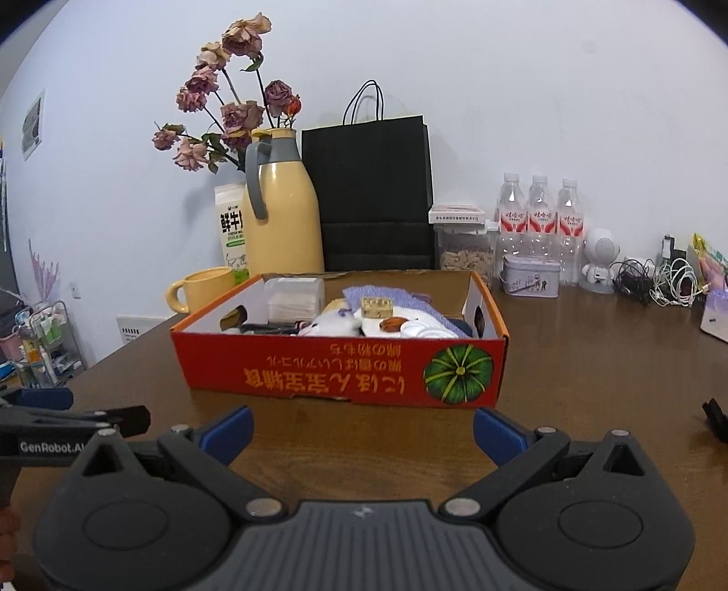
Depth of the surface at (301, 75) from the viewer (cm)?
61.9 cm

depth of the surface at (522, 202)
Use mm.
597 mm

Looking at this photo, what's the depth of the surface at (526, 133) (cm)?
55.3 cm

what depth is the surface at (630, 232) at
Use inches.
21.9 in

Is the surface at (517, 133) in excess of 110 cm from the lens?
no

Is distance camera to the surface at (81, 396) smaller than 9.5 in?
no

